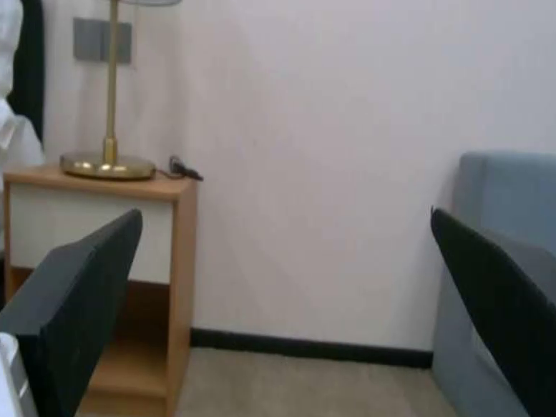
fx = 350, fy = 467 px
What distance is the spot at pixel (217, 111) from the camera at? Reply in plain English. The camera is 109.8 centimeters from the spot at pixel (217, 111).
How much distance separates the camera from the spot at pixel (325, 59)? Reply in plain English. 110.6 centimeters, roughly.
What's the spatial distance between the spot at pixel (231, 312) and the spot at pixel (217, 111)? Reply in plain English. They're about 49.9 centimeters apart.
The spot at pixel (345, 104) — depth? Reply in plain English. 112.7 centimeters.
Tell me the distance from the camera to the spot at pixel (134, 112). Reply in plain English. Maybe 107.8 centimeters.
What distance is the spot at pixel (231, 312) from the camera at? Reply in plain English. Estimated at 117.8 centimeters.
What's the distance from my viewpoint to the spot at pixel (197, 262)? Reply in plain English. It's roughly 114.9 centimeters from the lens.
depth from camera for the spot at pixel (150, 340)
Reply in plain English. That's 103.1 centimeters.
